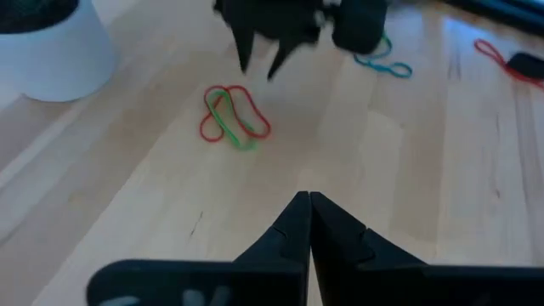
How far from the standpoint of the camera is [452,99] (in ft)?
1.168

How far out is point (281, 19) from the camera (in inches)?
7.26

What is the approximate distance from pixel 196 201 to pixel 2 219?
146 mm

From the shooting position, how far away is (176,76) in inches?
12.10

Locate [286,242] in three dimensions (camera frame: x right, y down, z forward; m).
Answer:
(0.003, 0.021, 0.065)

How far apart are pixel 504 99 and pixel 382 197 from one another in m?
0.259

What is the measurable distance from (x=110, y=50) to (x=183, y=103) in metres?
0.094

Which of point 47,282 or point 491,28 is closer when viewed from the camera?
point 47,282

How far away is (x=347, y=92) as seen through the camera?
33.4cm

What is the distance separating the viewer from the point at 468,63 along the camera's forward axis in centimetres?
40.0

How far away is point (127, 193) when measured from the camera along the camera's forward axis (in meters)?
0.235

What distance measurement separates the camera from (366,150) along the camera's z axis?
0.969 feet

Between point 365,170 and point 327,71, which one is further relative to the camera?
point 327,71

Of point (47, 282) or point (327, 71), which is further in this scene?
point (327, 71)

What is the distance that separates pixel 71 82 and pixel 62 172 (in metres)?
0.087

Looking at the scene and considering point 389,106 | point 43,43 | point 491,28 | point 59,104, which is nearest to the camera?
point 43,43

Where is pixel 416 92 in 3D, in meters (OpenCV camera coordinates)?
(0.183, -0.082, 0.352)

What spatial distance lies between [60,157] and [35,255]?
83 mm

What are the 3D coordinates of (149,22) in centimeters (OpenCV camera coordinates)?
(-15.7, -16.8, 34.3)

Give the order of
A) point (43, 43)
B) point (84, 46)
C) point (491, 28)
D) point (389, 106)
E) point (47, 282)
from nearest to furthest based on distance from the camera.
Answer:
point (47, 282) → point (43, 43) → point (84, 46) → point (389, 106) → point (491, 28)

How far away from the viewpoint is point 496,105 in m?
0.364

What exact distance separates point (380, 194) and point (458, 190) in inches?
3.56

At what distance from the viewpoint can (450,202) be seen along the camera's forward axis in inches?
10.99
